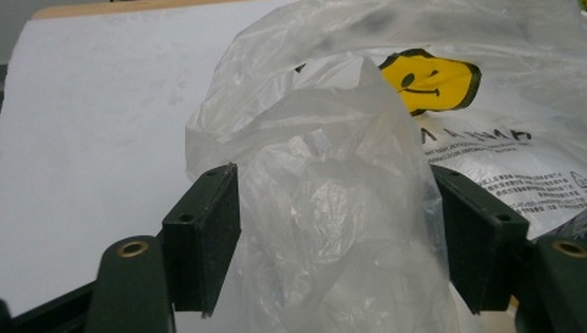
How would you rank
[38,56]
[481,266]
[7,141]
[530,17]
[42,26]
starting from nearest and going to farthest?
[481,266] < [530,17] < [7,141] < [38,56] < [42,26]

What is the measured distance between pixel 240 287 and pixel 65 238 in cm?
10.4

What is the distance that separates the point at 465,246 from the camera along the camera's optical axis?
7.9cm

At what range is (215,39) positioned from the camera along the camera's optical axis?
329mm

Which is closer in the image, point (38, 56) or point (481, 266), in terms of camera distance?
point (481, 266)

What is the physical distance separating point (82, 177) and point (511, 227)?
22.3cm

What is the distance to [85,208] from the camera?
0.18 meters

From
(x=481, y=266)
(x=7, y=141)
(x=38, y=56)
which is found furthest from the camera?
(x=38, y=56)

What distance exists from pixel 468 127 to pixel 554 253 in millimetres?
215

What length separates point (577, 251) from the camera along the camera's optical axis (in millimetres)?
62

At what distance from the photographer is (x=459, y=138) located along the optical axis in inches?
9.24

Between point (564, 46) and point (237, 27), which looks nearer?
point (564, 46)

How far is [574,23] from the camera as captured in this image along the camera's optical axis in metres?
0.19

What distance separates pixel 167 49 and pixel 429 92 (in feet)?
0.81

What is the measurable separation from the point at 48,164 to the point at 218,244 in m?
0.19

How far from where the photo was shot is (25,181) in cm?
19.3

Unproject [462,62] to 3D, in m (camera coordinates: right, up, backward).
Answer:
(0.119, 0.073, -0.217)

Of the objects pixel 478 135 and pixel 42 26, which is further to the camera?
pixel 42 26

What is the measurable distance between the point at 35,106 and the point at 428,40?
0.29m

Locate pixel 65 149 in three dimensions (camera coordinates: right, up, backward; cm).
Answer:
(-15.5, 1.1, -21.2)

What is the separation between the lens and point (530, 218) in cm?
19.0

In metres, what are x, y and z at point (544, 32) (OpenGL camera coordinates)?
(0.156, 0.083, -0.190)

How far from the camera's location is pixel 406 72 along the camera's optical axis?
221mm
